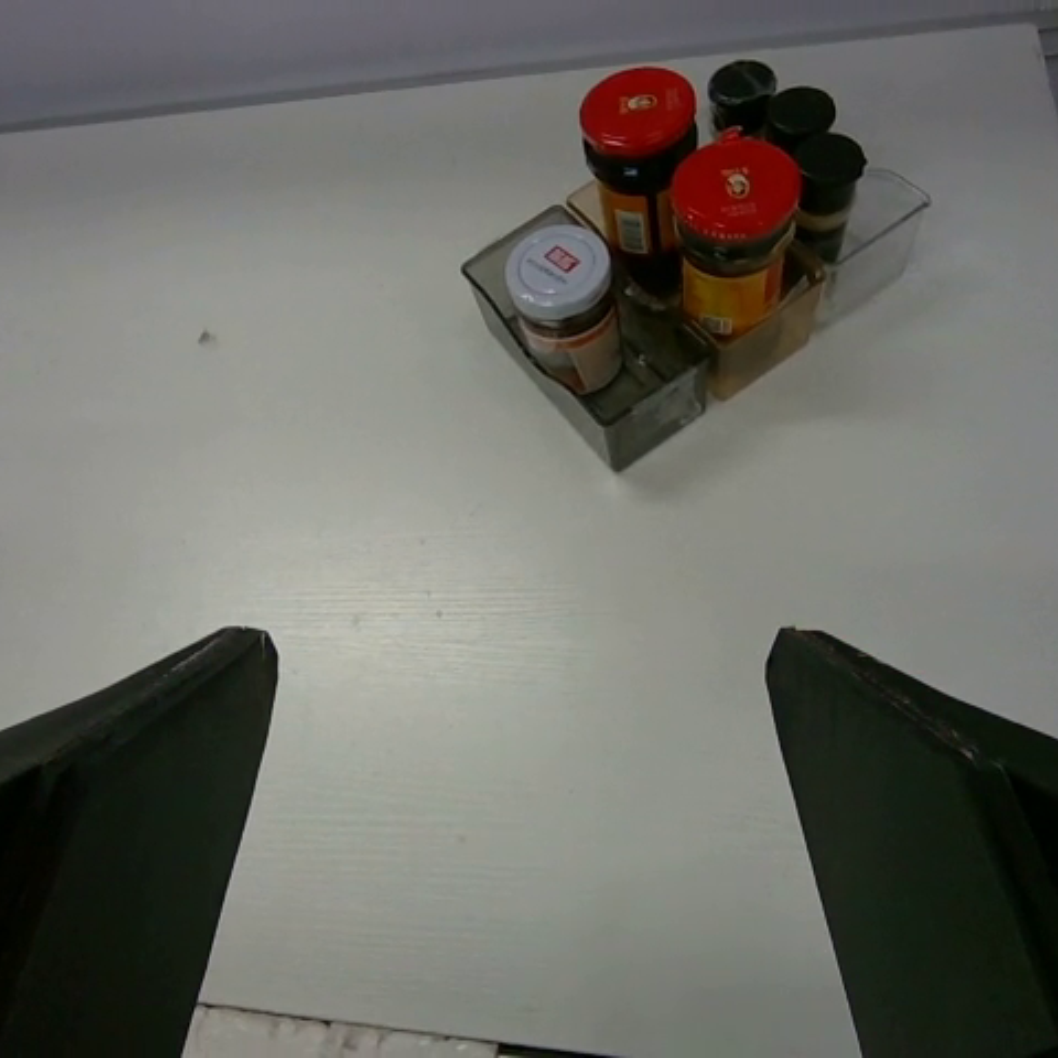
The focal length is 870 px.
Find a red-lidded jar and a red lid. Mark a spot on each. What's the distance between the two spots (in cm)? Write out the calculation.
Red-lidded jar: at (737, 188), depth: about 44.3 cm
Red lid: at (640, 109), depth: about 48.2 cm
Offset in the image plane: about 7.4 cm
Depth offset = 48.2 - 44.3 = 3.9 cm
Straight-line distance = sqrt(offset in the image plane^2 + depth offset^2) = sqrt(7.4^2 + 3.9^2) = 8.4 cm
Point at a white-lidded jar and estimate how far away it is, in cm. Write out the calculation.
Position in the image: (560, 265)
Opposite edges: (521, 315), (613, 302)
Size in pixels = sqrt((613 - 521)^2 + (315 - 302)^2) = 93 px
Physical size: about 5.4 cm
Distance = focal length * physical size / size in pixels = 870 * 5.4 / 93 = 50.5 cm
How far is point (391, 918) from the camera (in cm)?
45.6
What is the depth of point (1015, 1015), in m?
0.075
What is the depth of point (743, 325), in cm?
50.6
